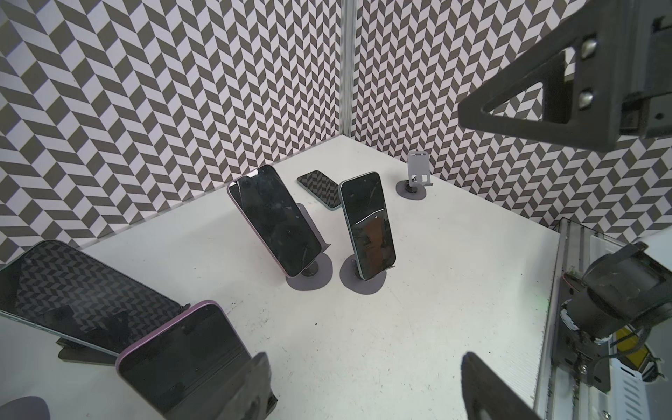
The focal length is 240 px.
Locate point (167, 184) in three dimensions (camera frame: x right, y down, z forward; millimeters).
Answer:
(-422, -91, 508)

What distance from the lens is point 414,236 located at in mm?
516

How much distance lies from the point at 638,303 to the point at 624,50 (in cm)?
34.8

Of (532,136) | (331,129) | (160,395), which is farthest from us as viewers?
(331,129)

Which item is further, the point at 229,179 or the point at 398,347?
the point at 229,179

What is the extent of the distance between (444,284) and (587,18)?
0.378 meters

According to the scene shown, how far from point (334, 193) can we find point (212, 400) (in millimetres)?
532

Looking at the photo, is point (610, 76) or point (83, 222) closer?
point (610, 76)

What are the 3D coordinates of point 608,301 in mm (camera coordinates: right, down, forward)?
(345, 91, 330)

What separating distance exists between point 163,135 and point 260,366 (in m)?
0.561

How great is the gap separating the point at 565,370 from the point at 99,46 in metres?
0.825

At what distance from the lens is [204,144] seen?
529 mm

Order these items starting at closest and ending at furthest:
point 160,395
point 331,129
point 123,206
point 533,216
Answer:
point 160,395 → point 123,206 → point 533,216 → point 331,129

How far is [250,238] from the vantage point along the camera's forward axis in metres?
0.469

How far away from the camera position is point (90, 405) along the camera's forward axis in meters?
0.272

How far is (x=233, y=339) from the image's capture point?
22.3cm

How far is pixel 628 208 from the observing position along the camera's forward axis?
53.9 cm

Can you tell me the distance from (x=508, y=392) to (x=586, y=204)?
2.382 ft

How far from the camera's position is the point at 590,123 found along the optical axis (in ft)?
0.398

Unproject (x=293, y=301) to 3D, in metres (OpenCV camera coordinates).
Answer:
(-0.112, 0.110, 0.386)

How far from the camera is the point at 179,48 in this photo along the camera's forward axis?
0.425 meters

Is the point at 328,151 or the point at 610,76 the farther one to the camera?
the point at 328,151

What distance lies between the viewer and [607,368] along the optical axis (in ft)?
1.143
